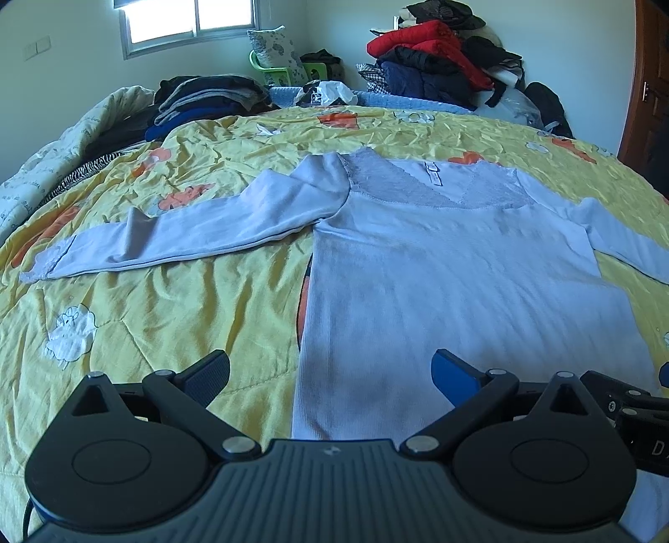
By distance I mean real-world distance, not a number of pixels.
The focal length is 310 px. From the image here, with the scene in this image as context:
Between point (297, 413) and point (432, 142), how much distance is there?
1.651 ft

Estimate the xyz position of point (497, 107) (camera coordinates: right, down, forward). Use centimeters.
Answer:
(89.9, -91.9, 133.6)

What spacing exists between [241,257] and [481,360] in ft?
0.686

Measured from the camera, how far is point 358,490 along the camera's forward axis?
46 mm

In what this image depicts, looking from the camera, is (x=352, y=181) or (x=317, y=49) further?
(x=317, y=49)

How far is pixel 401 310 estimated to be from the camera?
0.215 m

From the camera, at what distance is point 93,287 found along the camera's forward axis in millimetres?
237

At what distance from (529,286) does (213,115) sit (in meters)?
0.708

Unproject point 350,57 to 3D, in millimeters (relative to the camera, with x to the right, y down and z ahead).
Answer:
(160, -1809, 2109)

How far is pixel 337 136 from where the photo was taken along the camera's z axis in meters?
0.501

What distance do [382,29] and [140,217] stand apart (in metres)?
1.989

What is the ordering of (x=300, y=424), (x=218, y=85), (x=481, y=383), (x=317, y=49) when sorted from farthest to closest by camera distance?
(x=317, y=49) > (x=218, y=85) > (x=300, y=424) > (x=481, y=383)

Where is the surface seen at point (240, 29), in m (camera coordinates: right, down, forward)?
(-0.682, -1.870, 1.728)

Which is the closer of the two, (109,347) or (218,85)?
(109,347)

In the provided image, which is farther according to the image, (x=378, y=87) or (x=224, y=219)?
(x=378, y=87)

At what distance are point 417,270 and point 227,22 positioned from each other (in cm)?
246.8

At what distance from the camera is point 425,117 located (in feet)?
2.090

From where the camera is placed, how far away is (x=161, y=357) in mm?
189

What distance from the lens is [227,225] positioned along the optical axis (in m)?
0.303

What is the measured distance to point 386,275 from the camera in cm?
24.1

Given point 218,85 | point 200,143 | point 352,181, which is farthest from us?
point 218,85

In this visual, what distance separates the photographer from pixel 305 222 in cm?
28.6

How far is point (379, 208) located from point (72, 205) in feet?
1.790
